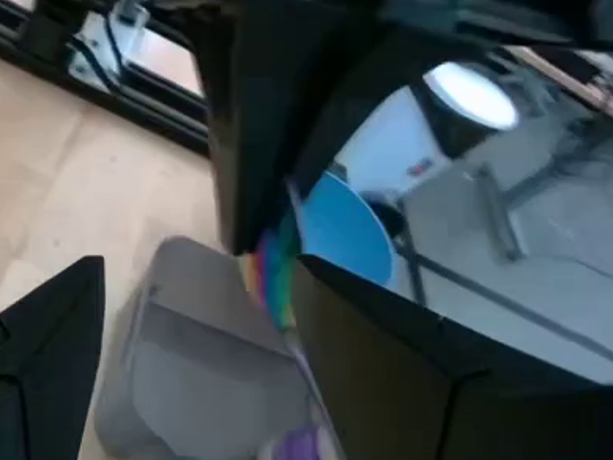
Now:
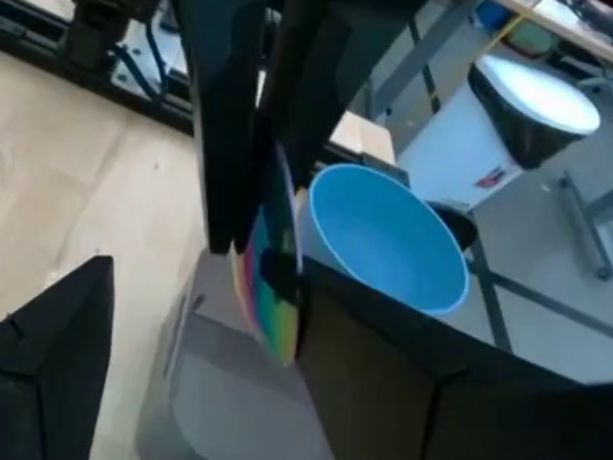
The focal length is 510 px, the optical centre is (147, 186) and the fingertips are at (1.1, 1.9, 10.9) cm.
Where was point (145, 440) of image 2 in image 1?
[104, 423]
